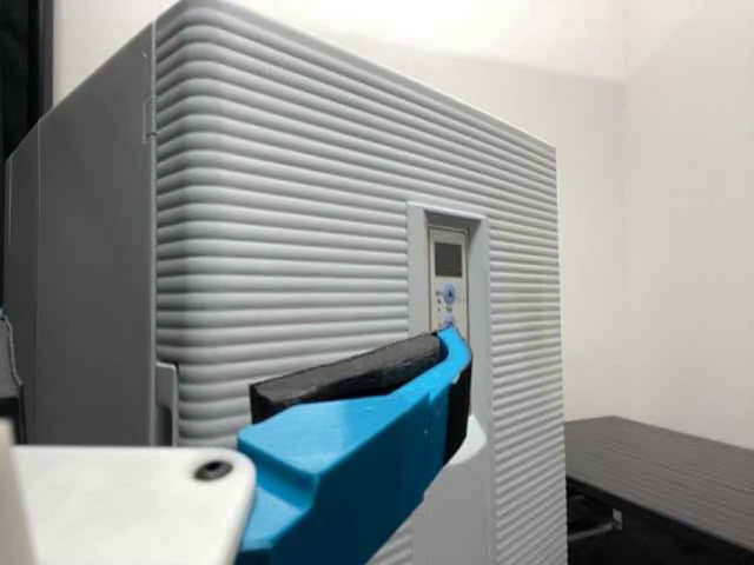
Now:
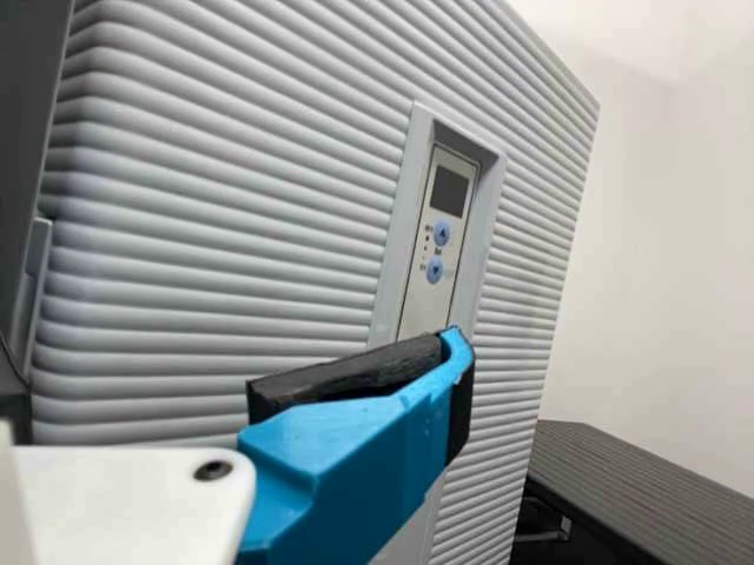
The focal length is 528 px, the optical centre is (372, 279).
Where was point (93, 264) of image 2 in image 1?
[213, 389]
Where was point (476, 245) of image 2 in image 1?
[478, 295]
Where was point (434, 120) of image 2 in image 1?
[424, 211]
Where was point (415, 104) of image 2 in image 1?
[408, 203]
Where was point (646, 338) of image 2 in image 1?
[654, 322]
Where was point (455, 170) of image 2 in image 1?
[449, 241]
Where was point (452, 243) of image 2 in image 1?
[459, 298]
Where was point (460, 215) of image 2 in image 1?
[460, 275]
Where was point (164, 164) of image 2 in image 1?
[246, 305]
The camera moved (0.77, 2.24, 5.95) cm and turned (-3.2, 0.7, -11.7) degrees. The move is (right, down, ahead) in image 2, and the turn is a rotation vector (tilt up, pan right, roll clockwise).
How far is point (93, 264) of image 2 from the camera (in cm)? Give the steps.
Same point in image 1: (213, 389)
Lens distortion: small
With the camera's turn undone = (213, 389) rotated by (3.2, -0.7, 11.7) degrees = (191, 324)
Parallax in x = 191 - 93 = 98 px
Pixels from centre = 191 - 372 = -181 px
Depth = (focal length × move right - pixels from centre × move ahead) / parallax = (528 × 0.77 - (-181) × 5.95) / 98 = (406.56 - (-1076.95)) / 98 = 1483.51 / 98 = 15.1 cm
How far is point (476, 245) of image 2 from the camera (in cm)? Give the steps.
Same point in image 1: (478, 295)
Lens distortion: small
With the camera's turn undone = (478, 295) rotated by (3.2, -0.7, 11.7) degrees = (469, 286)
Parallax in y = 286 - 245 = 41 px
Pixels from centre = 286 - 279 = 7 px
Depth = (focal length × move down - pixels from centre × move ahead) / parallax = (528 × 2.24 - 7 × 5.95) / 41 = (1182.72 - 41.65) / 41 = 1141.07 / 41 = 27.8 cm
